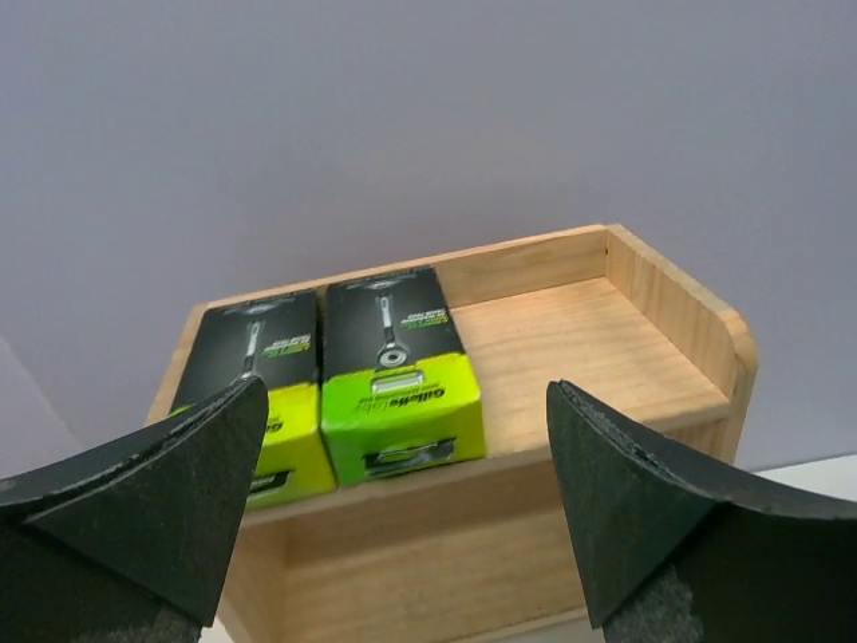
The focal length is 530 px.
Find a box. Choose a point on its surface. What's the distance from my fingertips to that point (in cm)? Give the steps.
Where the fingertips would meet: at (407, 388), depth ≈ 14.9 cm
Box: at (399, 394), depth ≈ 32.7 cm
Ahead = object depth − fingertip depth = 32.7 − 14.9 = 17.8 cm
Right of the fingertips ≈ -1.1 cm
Down from the fingertips ≈ 2.4 cm
Straight-line distance = √(ahead² + right² + down²) = √(17.8² + (-1.1)² + 2.4²) = 18.0 cm
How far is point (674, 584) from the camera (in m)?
0.076
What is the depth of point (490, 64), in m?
0.468
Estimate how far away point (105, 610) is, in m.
0.076
